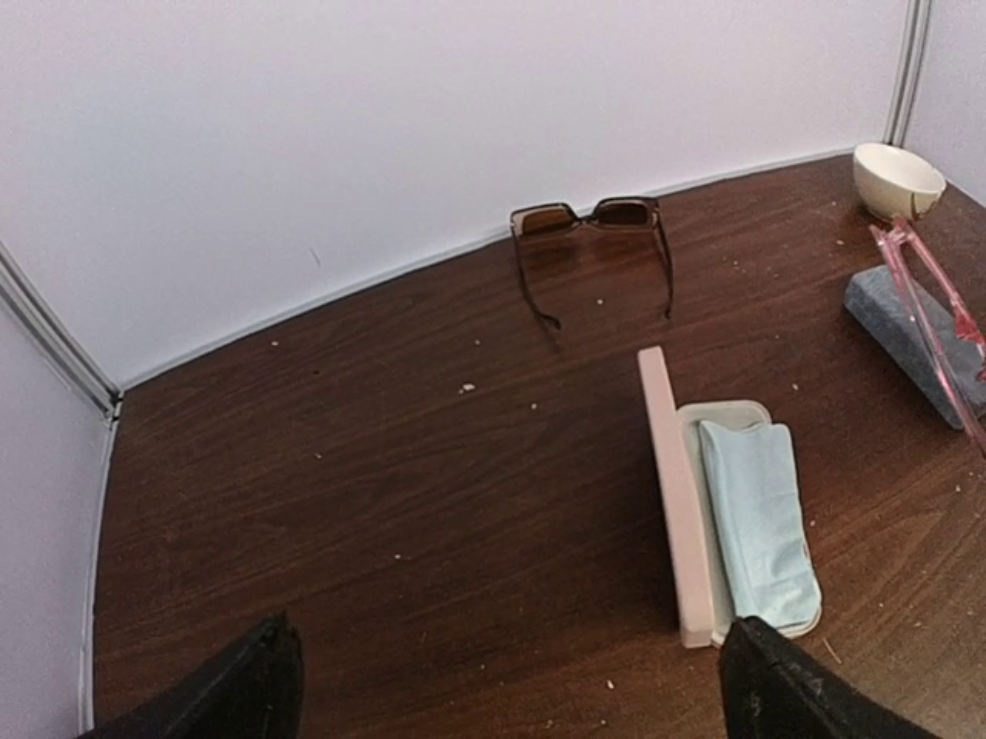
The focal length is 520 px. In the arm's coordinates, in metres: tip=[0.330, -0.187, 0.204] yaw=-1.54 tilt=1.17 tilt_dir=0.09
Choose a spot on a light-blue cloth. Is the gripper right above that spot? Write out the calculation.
Light-blue cloth: pixel (751, 476)
Where the gripper would land: (558, 729)
Error right in the image ~ 0.130 m
Error up in the image ~ 0.139 m
Image right, in the arm's axes = (cos(yaw), sin(yaw)) = (cos(-1.54), sin(-1.54)) = (0.031, -1.000)
Image up, in the arm's axes = (-sin(yaw), cos(yaw)) = (1.000, 0.031)
Move = error right * image right + error up * image up = 0.130 * (0.031, -1.000) + 0.139 * (1.000, 0.031) = (0.143, -0.126) m
Target = tip + move = (0.330, -0.187) + (0.143, -0.126) = (0.473, -0.313) m
Distance to move = sqrt(0.143**2 + (-0.126)**2) = 0.191 m
Lined up (within 0.02 m)? 0.191 >= 0.02, so no
